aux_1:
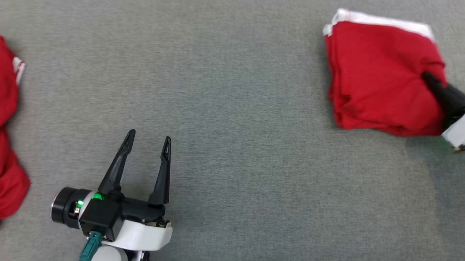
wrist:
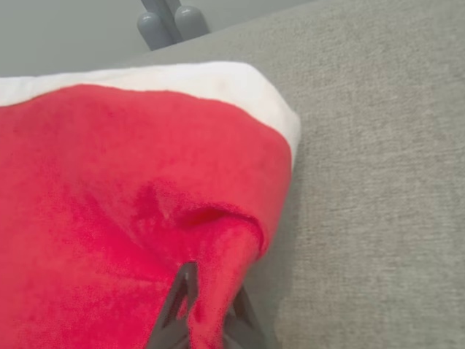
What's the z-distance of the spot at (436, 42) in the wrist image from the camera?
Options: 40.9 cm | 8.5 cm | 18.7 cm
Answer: 18.7 cm
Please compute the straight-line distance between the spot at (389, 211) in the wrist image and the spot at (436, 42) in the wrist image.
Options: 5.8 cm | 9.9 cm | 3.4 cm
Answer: 9.9 cm
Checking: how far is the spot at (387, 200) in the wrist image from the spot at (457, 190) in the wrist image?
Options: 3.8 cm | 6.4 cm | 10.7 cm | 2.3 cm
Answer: 2.3 cm
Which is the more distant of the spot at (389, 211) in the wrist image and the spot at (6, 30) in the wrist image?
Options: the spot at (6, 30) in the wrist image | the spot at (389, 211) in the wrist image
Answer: the spot at (6, 30) in the wrist image
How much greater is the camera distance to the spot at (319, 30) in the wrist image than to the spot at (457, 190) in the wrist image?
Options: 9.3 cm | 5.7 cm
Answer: 9.3 cm
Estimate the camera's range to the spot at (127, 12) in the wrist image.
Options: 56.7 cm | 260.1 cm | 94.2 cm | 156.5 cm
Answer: 56.7 cm
